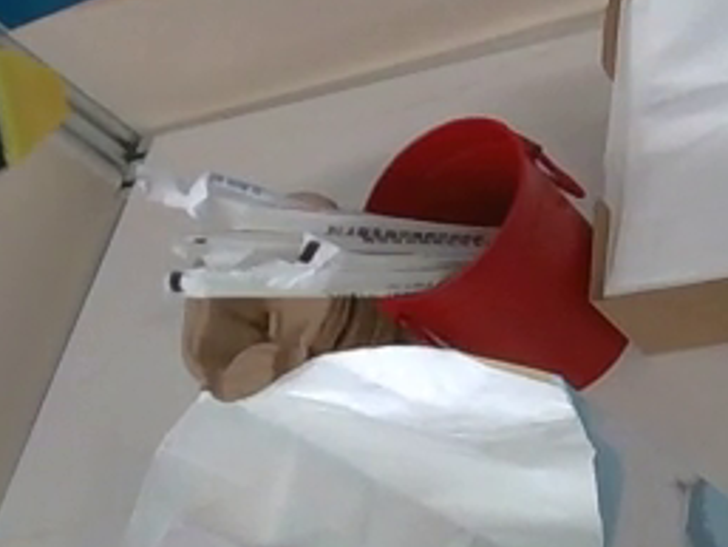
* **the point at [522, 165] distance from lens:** 19 inches
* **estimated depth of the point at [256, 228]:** 18 inches
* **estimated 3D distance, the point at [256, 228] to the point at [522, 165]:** 5 inches
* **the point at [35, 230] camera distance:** 39 inches
